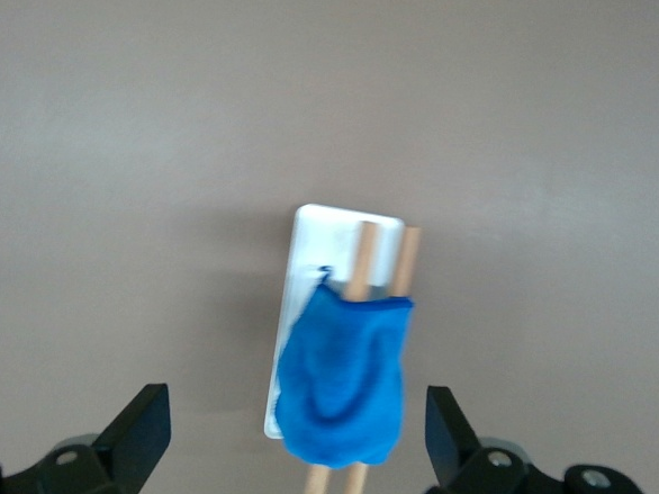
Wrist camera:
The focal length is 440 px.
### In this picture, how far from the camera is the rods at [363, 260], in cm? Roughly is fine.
That's 31 cm.

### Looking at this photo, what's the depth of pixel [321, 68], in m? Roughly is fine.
The camera is 0.42 m from pixel [321, 68].

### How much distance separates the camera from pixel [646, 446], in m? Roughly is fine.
Estimated at 0.55 m.

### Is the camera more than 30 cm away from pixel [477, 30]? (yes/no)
Yes.

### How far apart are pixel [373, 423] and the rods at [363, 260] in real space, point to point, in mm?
The distance is about 120 mm.

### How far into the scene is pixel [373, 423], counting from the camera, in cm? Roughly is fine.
I'd say 32 cm.

